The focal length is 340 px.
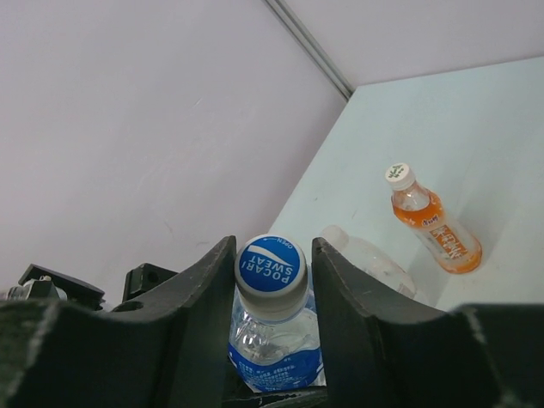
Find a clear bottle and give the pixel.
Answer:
(369, 256)

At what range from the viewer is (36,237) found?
0.68 m

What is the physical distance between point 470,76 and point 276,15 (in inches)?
19.41

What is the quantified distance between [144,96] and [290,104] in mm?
387

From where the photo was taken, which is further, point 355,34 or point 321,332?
point 355,34

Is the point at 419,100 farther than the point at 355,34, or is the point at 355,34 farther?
the point at 355,34

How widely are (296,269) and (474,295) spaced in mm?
436

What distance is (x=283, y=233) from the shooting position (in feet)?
2.79

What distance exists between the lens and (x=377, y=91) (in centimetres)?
89.5

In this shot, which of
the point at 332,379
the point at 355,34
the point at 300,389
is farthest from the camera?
the point at 355,34

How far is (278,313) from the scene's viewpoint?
14.0 centimetres

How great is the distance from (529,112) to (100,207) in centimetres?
84.0

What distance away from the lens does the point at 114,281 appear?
0.78 meters

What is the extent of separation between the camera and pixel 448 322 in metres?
0.04

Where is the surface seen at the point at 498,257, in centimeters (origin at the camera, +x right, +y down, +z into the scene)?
(32.0, 7.5, 46.4)

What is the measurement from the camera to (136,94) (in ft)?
2.40

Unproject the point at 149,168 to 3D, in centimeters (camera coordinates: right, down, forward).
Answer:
(-28.1, -8.1, 77.5)

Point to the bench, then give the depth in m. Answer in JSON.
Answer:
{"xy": [488, 118], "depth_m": 0.600}

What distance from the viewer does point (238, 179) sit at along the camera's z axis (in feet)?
2.94

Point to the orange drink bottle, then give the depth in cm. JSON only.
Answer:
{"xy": [430, 223], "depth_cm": 39.7}
